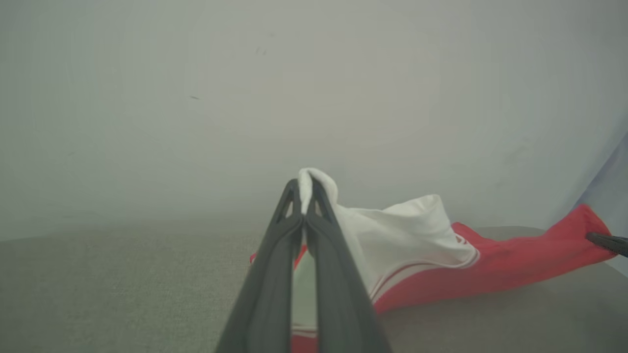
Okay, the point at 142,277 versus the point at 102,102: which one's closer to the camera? The point at 142,277.
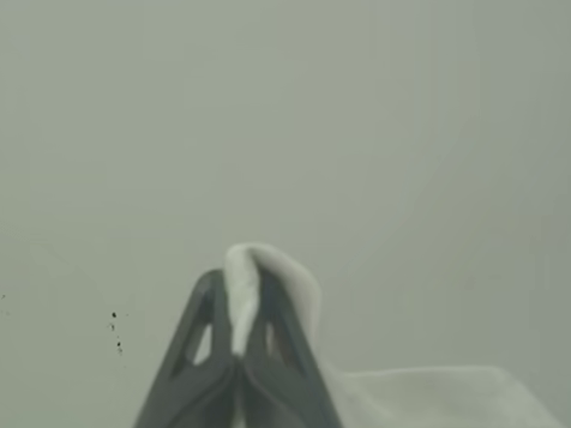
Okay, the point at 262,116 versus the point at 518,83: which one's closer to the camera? The point at 262,116.
